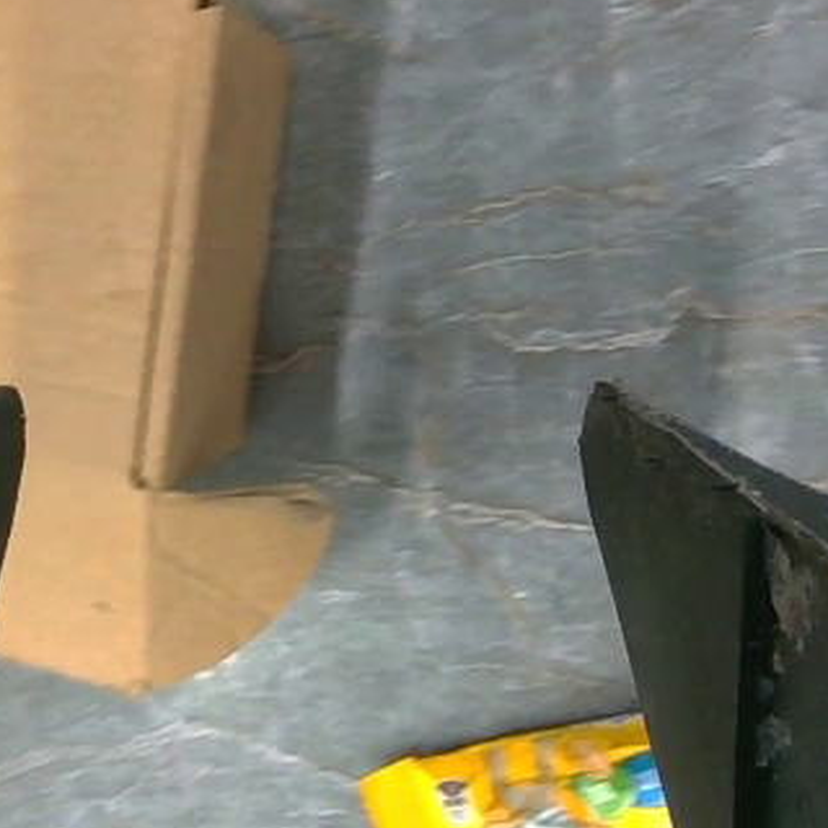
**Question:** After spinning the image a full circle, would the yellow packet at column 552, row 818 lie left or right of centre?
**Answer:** right

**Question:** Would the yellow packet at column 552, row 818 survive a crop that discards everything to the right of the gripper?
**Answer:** no

